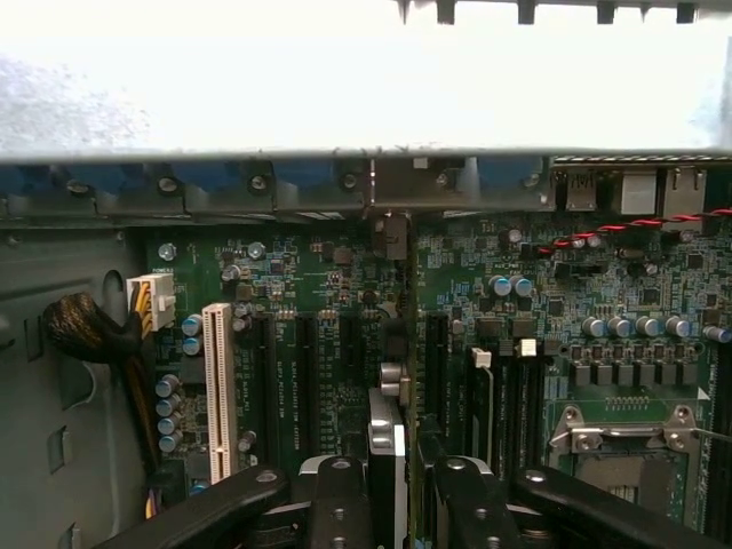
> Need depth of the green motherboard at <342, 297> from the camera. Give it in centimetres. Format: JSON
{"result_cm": 21.3}
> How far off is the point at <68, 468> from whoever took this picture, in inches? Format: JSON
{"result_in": 6.5}
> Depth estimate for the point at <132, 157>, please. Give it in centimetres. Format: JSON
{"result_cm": 6.1}
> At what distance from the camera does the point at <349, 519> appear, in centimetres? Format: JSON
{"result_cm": 8.3}
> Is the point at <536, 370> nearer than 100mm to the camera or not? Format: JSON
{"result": false}
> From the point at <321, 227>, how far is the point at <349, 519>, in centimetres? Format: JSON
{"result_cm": 14.6}
